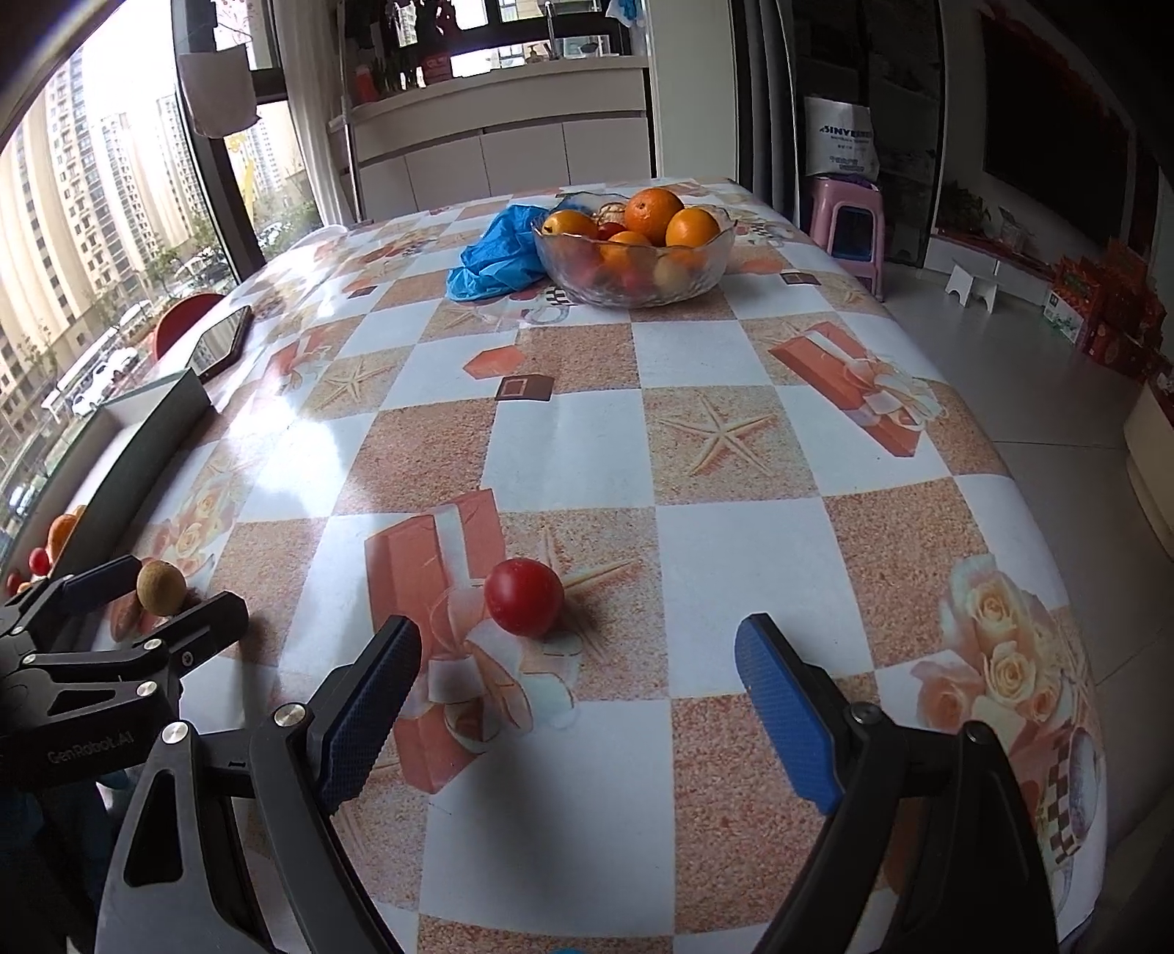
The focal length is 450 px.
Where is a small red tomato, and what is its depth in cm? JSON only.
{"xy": [523, 591], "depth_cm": 11.6}
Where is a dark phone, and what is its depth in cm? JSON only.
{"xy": [218, 349], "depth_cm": 31.4}
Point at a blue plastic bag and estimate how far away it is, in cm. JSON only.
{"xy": [499, 263], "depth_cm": 27.0}
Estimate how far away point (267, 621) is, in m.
0.13
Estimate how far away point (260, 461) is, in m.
0.20
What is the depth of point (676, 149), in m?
1.09
